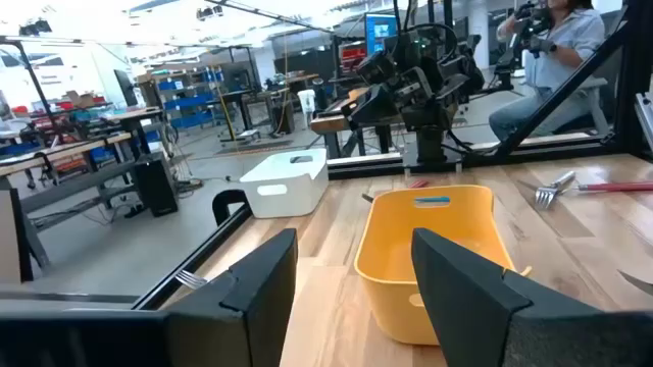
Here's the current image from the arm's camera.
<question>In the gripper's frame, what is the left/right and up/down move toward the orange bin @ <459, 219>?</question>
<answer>Move 160 mm right and 133 mm down.</answer>
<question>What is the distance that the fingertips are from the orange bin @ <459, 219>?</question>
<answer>361 mm from the fingertips.</answer>
